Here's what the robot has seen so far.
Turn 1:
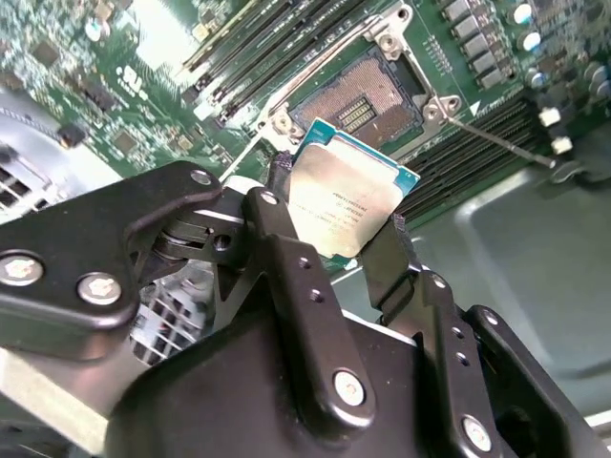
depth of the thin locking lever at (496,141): 0.221 m
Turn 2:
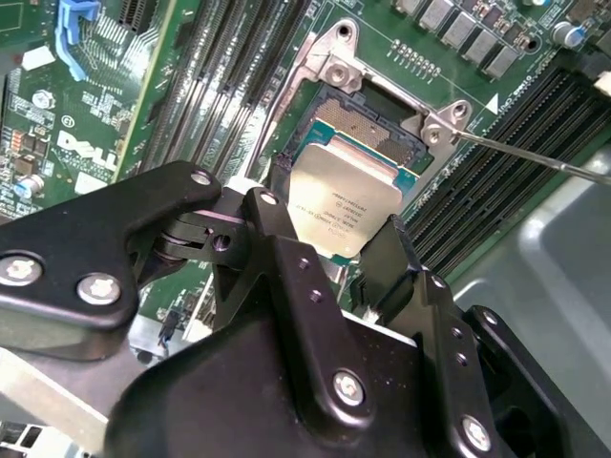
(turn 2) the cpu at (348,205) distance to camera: 0.146 m
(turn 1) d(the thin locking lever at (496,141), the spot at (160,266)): 0.203 m
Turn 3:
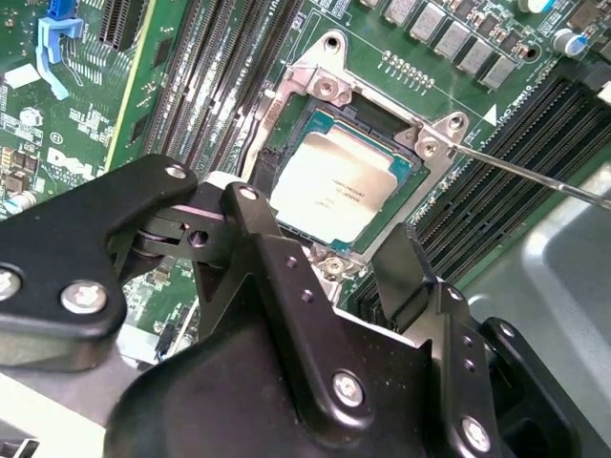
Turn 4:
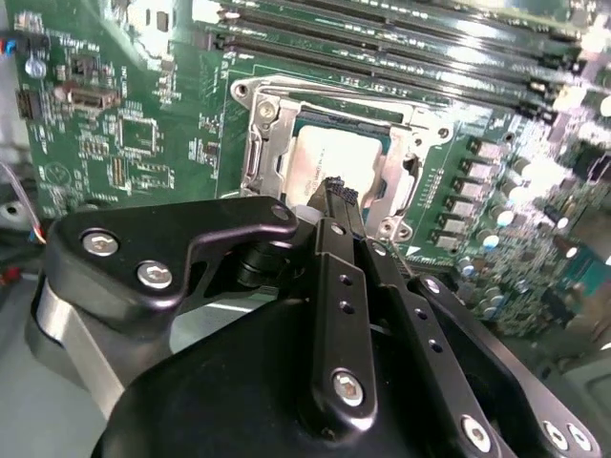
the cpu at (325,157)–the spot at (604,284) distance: 0.170 m
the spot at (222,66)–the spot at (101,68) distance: 0.052 m
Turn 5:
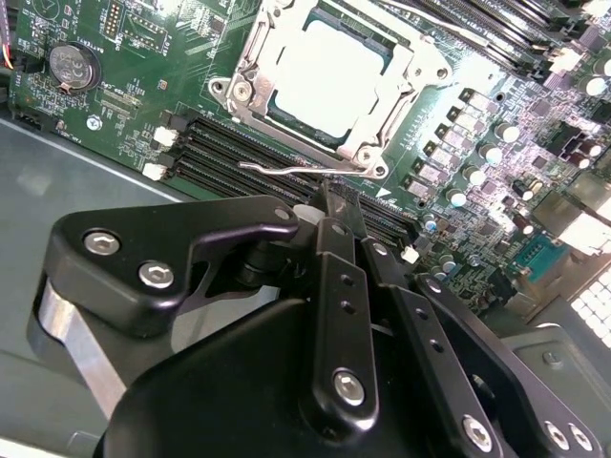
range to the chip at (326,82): 0.177 m
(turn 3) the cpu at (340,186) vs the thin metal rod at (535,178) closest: the thin metal rod
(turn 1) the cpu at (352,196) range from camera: 0.144 m
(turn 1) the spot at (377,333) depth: 0.088 m
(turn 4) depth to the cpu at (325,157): 0.173 m
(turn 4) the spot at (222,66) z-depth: 0.160 m
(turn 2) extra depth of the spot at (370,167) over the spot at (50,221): 0.076 m
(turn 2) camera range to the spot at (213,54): 0.140 m
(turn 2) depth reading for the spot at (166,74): 0.132 m
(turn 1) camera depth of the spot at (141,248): 0.085 m
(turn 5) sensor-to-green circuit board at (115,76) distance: 0.186 m
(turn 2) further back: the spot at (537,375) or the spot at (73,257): the spot at (537,375)
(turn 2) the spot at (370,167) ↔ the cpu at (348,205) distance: 0.017 m
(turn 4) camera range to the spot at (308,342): 0.073 m
